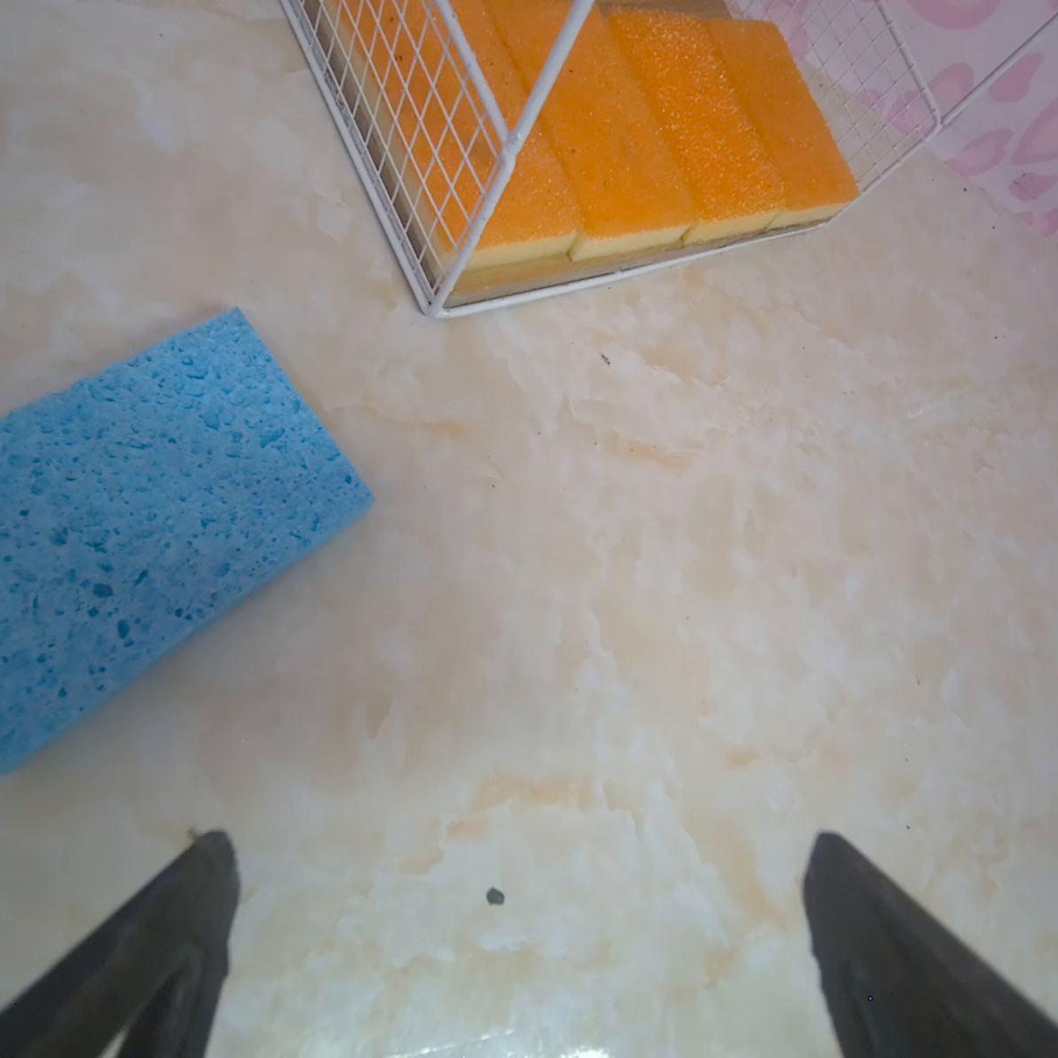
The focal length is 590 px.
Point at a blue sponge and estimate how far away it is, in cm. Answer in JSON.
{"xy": [40, 553], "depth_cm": 16.0}
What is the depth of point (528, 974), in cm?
19.9
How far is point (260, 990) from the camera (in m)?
0.168
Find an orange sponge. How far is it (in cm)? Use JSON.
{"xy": [670, 49], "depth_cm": 31.2}
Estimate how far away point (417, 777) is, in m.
0.200
